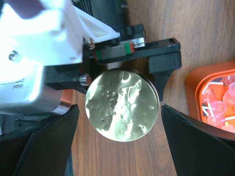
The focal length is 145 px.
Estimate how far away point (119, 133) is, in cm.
16.3
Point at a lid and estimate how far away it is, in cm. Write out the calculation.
Position in the image: (123, 104)
Edges: (88, 88), (155, 121)
Span in the image = sqrt((155 - 88)^2 + (121 - 88)^2) = 75 px
Actual span ≈ 8.1 cm
Distance = focal length * actual span / span in the image = 145 * 8.1 / 75 = 15.7 cm
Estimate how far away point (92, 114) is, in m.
0.166
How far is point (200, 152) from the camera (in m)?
0.080
